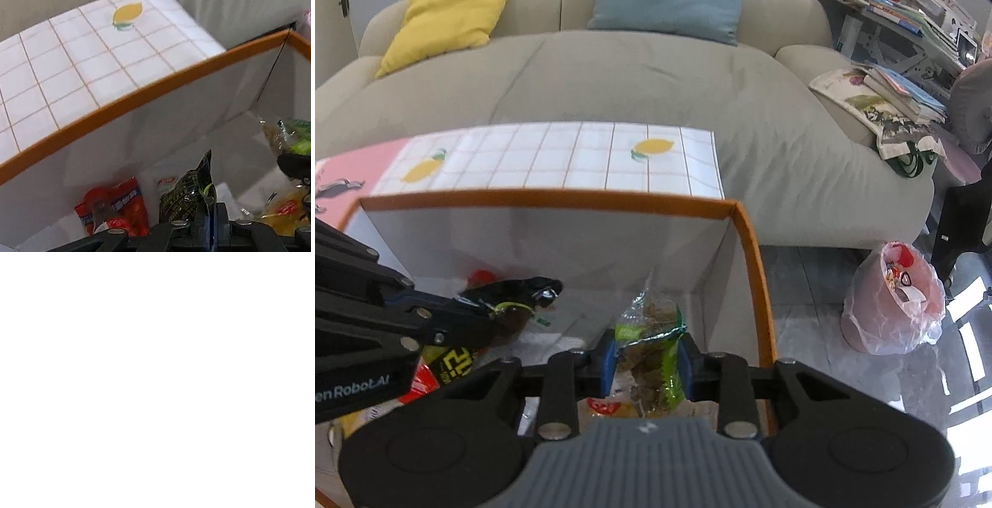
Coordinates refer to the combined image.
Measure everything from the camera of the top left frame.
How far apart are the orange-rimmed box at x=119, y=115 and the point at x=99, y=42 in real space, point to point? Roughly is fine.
0.22m
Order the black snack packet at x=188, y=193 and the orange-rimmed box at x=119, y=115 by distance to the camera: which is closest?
the black snack packet
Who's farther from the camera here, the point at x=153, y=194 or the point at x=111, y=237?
the point at x=153, y=194
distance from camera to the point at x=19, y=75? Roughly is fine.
0.34m
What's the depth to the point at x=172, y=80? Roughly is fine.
0.19m
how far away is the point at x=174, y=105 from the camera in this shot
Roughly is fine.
0.21m
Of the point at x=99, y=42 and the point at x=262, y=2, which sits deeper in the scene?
the point at x=262, y=2
